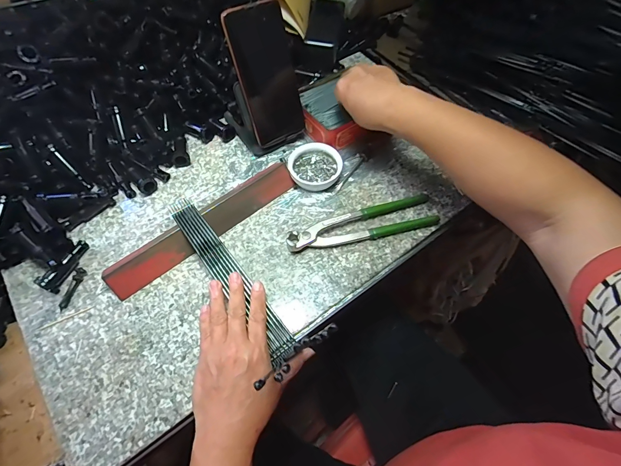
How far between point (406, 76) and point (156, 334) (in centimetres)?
60.0

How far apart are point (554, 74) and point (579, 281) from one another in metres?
0.471

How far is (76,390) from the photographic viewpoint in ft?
1.155

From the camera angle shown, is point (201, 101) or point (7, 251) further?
point (201, 101)

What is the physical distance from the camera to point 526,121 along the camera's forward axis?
0.555 meters

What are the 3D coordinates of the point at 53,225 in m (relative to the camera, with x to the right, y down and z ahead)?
(-0.308, -0.009, 0.407)

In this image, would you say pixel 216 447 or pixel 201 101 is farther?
pixel 201 101

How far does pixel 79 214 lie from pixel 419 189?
1.501 feet

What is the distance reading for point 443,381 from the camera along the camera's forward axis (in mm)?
484

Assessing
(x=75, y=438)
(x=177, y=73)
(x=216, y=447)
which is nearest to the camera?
(x=216, y=447)

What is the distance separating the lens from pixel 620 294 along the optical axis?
0.241m

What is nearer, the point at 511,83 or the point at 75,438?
the point at 75,438

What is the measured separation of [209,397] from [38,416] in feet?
0.667

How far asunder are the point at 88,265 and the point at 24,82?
260 millimetres

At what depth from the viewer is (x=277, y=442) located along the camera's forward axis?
472 mm

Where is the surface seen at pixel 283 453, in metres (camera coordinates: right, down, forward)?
(-0.037, 0.302, 0.467)

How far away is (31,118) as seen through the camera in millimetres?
443

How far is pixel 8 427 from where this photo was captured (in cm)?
35.8

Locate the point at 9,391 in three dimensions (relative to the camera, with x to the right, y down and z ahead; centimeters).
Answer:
(-33.3, 17.4, 37.6)

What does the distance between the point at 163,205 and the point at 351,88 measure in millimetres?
293

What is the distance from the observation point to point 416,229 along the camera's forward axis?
1.485 feet

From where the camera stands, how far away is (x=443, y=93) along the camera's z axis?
63.6 centimetres

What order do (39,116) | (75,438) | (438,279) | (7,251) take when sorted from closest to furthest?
(75,438) → (7,251) → (39,116) → (438,279)
